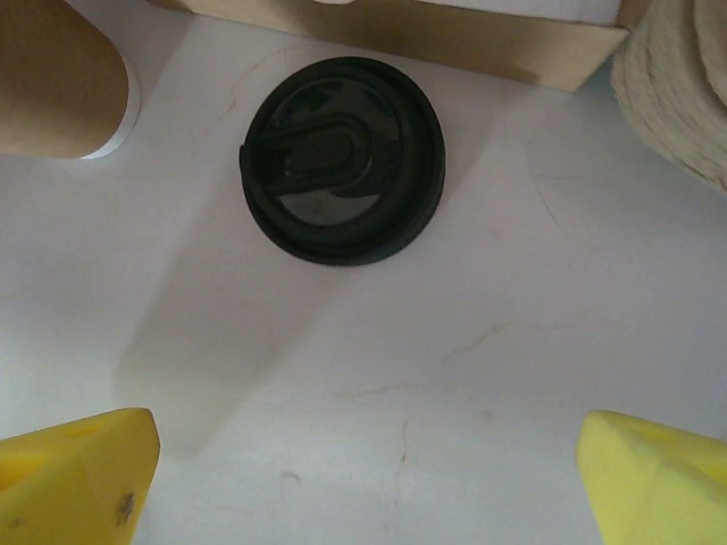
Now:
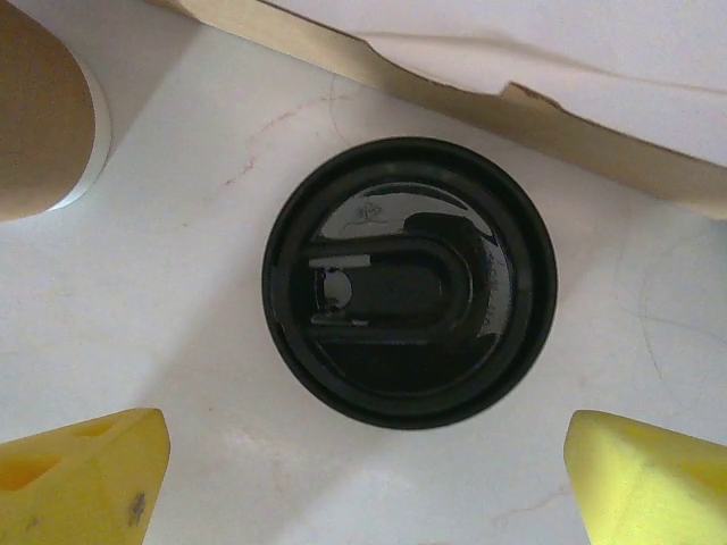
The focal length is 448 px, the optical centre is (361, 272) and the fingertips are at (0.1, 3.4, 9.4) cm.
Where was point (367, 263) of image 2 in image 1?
[302, 137]
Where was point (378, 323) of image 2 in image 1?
[312, 175]
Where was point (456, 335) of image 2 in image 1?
[365, 174]
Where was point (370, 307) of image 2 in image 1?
[307, 166]
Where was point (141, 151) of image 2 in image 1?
[160, 108]
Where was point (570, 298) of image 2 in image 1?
[474, 167]
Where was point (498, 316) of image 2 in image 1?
[393, 157]
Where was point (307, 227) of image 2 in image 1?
[262, 119]
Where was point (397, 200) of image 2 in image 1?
[322, 95]
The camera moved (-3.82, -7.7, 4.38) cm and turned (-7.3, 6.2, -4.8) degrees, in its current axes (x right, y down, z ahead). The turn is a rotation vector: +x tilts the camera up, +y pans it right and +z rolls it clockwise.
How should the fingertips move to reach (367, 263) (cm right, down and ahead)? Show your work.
Same point in image 1: (302, 137)
Lens distortion: small
With the camera's turn undone = (302, 137) rotated by (7.3, -6.2, 4.8) degrees = (262, 61)
Shift in y = 61 - 263 = -202 px
Pixels from centre = 61 - 272 = -211 px
Depth = (focal length · move down - pixels from centre · move ahead) / shift = (448 · (-7.7) - (-211) · 4.38) / (-202) = (-3449.6 - (-924.18)) / (-202) = -2525.42 / (-202) = 12.5 cm
Right of the camera = (x - centre x) · depth / focal length = (367 - 361) · 12.5 / 448 = 0.2 cm
Down from the camera = (y - centre y) · depth / focal length = (263 - 272) · 12.5 / 448 = -0.3 cm
Offset = (right, down, depth) - fingertips = (0.2, -0.3, 12.5) - (0.1, 3.4, 9.4) = (0.1, -3.7, 3.1) cm
Between the fingers? no
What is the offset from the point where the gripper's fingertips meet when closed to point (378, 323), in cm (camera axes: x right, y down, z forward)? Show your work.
Same point in image 1: (312, 175)
Lens distortion: small
With the camera's turn undone = (312, 175) rotated by (7.3, -6.2, 4.8) degrees = (271, 105)
Shift in y = 105 - 323 = -218 px
Pixels from centre = 105 - 272 = -167 px
Depth = (focal length · move down - pixels from centre · move ahead) / shift = (448 · (-7.7) - (-167) · 4.38) / (-218) = (-3449.6 - (-731.46)) / (-218) = -2718.14 / (-218) = 12.5 cm
Right of the camera = (x - centre x) · depth / focal length = (378 - 361) · 12.5 / 448 = 0.5 cm
Down from the camera = (y - centre y) · depth / focal length = (323 - 272) · 12.5 / 448 = 1.4 cm
Offset = (right, down, depth) - fingertips = (0.5, 1.4, 12.5) - (0.1, 3.4, 9.4) = (0.4, -2.0, 3.1) cm
Between the fingers? no
